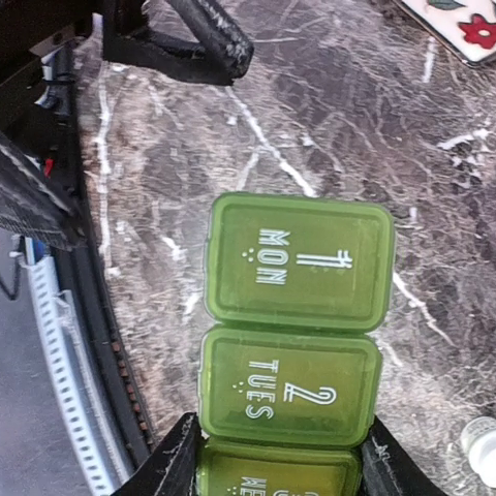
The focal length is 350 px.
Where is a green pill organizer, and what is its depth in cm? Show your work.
Location: (297, 262)
Opposite edges: (208, 256), (390, 270)
Apparent size = √((390 − 208)² + (270 − 256)²) = 183 px
Actual size ≈ 3.9 cm
Distance from the camera = focal length × actual size / apparent size = 350 × 3.9 / 183 = 7.5 cm
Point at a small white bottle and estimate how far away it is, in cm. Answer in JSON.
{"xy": [494, 454], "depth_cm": 13.7}
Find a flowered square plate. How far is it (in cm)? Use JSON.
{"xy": [479, 30], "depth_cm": 20.6}
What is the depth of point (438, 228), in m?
0.21
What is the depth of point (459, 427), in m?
0.19
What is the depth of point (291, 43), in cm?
27.5
